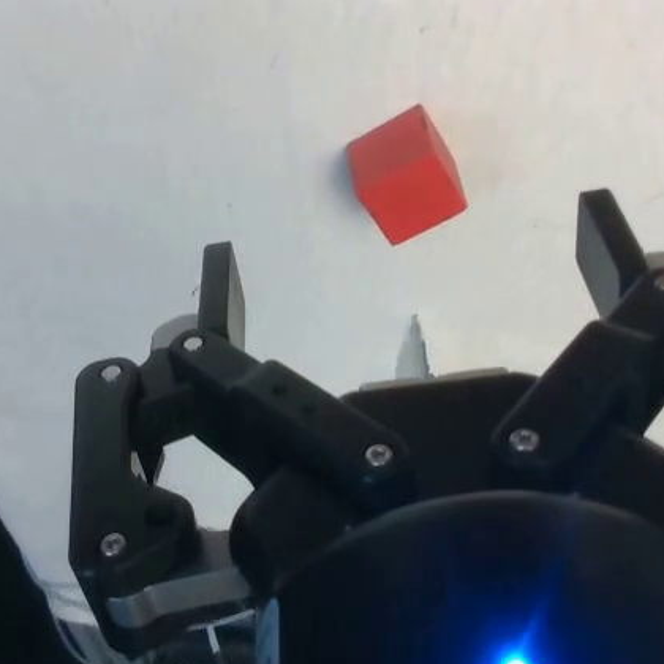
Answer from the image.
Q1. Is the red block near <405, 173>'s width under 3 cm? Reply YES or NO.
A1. NO.

